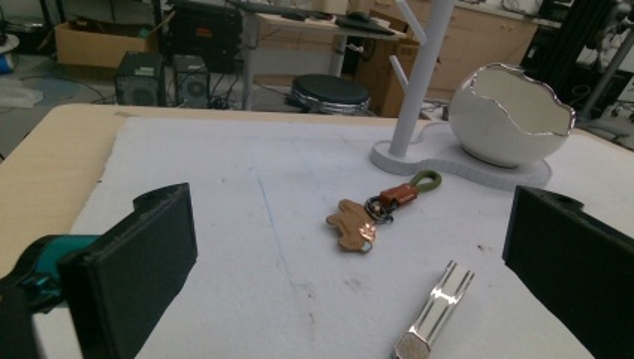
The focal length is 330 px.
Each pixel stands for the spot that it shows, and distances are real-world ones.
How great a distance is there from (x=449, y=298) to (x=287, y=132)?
0.883 feet

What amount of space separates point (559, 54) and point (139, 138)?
379.4cm

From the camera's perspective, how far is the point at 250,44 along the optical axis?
175.5cm

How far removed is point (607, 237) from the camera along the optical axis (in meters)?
0.07

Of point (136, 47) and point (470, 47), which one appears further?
point (470, 47)

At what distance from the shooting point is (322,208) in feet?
0.94

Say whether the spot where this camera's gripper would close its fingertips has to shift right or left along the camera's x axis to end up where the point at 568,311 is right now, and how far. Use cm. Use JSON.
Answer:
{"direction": "right", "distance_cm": 4.7}

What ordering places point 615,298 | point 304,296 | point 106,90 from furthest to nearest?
point 106,90 → point 304,296 → point 615,298

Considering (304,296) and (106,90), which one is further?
(106,90)

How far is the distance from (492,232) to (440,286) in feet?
0.39

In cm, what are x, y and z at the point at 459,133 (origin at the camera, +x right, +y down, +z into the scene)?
(17.4, -5.6, 39.6)

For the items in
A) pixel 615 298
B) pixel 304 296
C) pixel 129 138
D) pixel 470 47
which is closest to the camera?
pixel 615 298

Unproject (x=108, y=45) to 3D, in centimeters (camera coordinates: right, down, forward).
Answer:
(-131.1, -83.9, 202.0)

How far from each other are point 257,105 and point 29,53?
1.71 m

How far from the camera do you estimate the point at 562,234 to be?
0.07m

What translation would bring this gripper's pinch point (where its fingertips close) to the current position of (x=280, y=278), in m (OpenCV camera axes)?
(-0.034, 0.058, 0.099)

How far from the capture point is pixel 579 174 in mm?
459

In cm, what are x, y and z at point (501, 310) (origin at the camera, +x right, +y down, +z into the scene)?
(12.7, 9.0, 22.2)

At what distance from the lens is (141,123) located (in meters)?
0.36

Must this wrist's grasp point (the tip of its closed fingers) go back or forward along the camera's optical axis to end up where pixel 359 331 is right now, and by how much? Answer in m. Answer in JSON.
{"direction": "forward", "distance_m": 0.076}

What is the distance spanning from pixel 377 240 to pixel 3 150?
1.74 m

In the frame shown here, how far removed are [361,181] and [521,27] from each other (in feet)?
11.41

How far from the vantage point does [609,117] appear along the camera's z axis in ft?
12.05

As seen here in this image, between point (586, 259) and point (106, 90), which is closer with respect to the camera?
point (586, 259)

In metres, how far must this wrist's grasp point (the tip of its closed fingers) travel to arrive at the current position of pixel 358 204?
0.17

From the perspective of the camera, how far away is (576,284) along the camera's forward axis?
0.233 ft

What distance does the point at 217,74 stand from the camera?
2702 millimetres
